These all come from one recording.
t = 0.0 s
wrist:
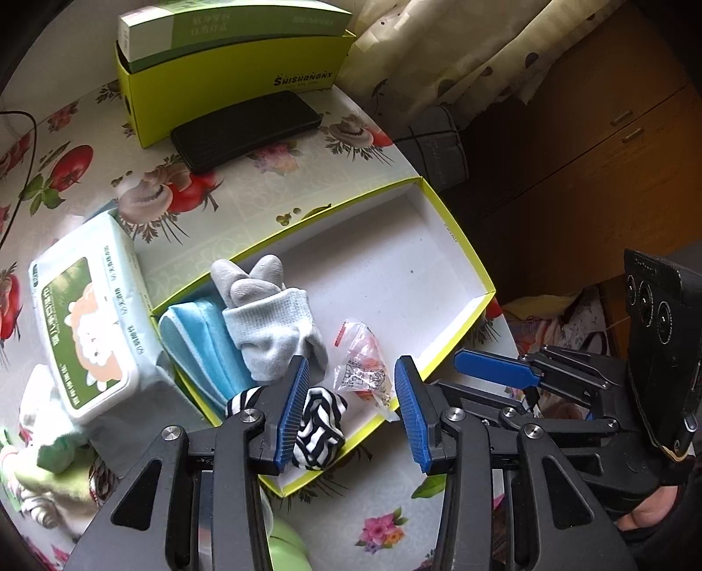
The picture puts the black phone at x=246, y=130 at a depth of 9 inches.
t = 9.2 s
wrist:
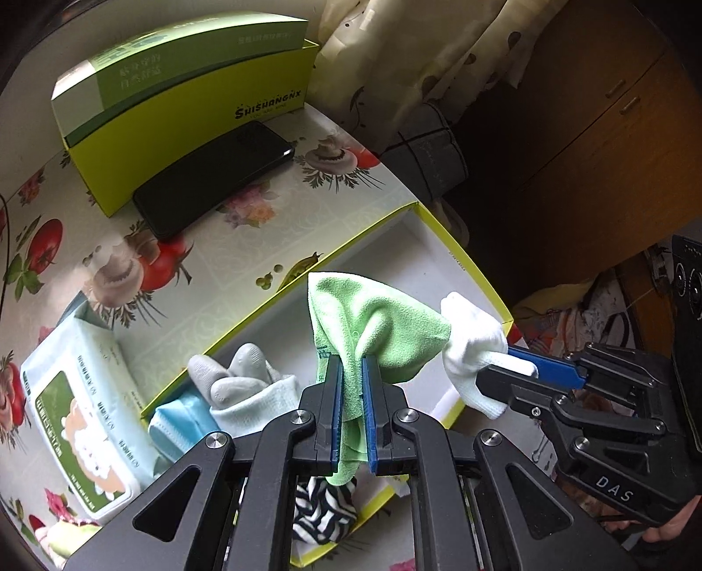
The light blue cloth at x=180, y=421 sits 5 inches from the camera.
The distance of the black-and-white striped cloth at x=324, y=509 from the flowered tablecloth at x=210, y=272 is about 8 inches.
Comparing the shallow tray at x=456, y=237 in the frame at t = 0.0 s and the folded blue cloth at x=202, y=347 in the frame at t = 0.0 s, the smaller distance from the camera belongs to the folded blue cloth.
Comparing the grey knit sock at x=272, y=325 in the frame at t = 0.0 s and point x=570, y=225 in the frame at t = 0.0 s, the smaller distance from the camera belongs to the grey knit sock at x=272, y=325 in the frame at t = 0.0 s.
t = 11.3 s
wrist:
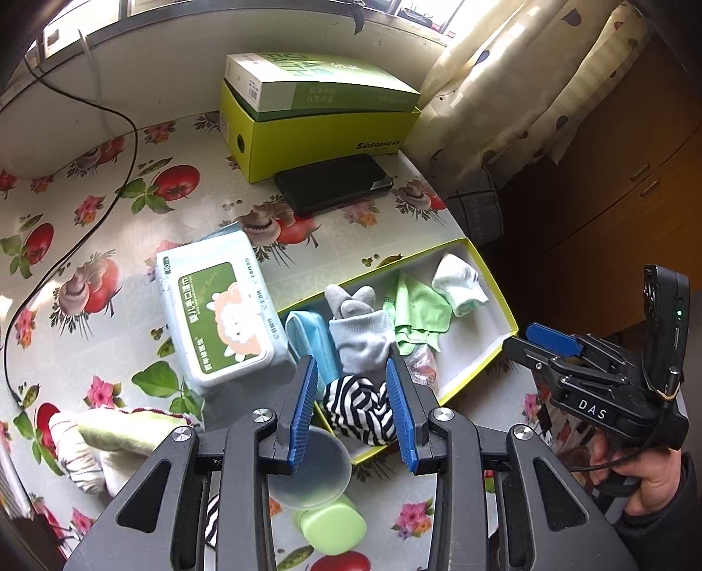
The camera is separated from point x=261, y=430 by 3 inches.
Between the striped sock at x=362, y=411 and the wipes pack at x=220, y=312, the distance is 5 inches.
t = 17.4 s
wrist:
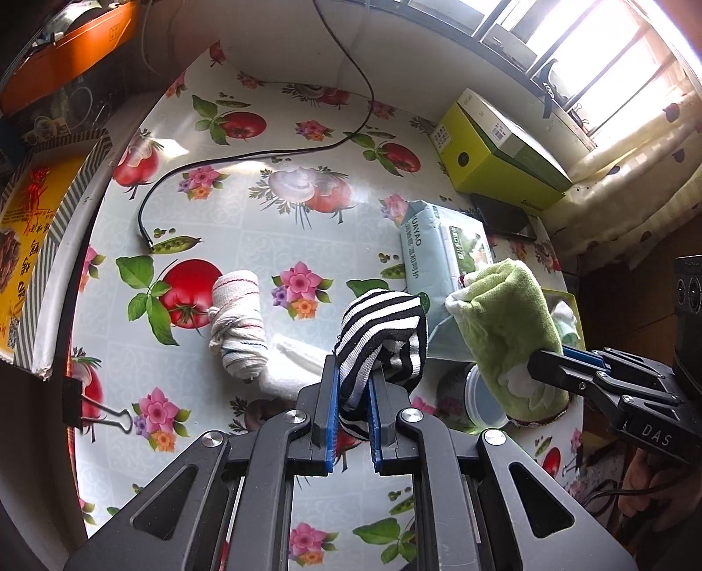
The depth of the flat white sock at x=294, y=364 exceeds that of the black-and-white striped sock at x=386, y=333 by 4 inches.
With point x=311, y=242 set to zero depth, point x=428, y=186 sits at 4 inches.
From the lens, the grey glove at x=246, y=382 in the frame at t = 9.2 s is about 5 inches away.
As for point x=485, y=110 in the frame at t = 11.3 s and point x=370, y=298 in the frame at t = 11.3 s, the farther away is point x=485, y=110 in the frame at t = 11.3 s.
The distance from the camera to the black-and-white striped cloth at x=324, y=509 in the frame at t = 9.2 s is 5 inches.
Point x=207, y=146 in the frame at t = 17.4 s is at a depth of 11 inches.
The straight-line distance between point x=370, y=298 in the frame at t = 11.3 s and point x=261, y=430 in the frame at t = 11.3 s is 7 inches.
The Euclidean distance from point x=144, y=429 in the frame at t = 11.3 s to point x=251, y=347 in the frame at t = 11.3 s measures 5 inches.
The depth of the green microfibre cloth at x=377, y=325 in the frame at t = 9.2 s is 5 inches.
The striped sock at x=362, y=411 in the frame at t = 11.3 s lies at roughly 8 inches from the camera.
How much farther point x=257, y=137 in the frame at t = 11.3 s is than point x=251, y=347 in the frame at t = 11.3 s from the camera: 3 inches.
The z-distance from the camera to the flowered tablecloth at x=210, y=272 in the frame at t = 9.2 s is 8 inches.
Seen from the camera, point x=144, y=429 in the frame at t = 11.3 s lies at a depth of 6 inches.
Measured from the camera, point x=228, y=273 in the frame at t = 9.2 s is 8 inches away.
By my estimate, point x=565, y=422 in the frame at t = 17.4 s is 13 inches from the camera.
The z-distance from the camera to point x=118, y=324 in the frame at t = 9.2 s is 6 inches.
